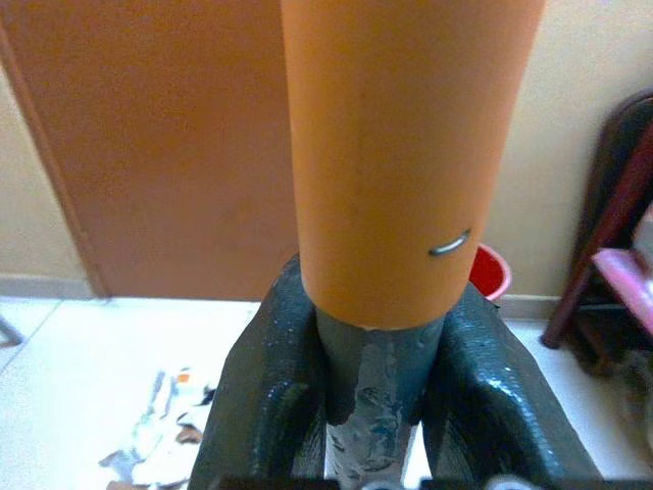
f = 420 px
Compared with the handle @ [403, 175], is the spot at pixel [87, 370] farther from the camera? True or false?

True

